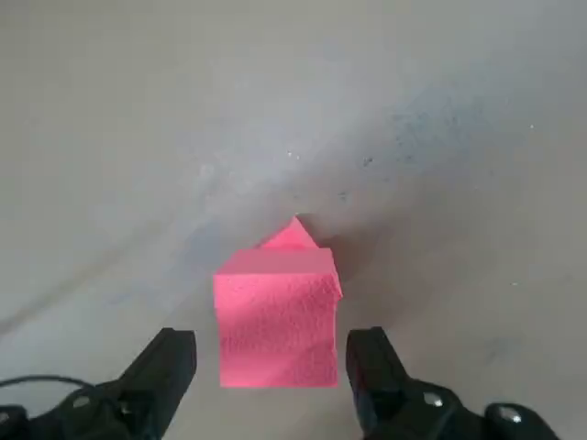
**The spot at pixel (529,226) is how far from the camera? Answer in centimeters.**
28.5 cm.

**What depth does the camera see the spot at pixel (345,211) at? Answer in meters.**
0.288 m or so.

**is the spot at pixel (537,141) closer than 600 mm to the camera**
Yes

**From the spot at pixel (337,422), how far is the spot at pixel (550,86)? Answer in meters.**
About 0.326 m apart.

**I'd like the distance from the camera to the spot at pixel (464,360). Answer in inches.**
Approximately 11.8 in.

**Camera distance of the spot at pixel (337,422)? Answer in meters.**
Depth: 0.312 m.

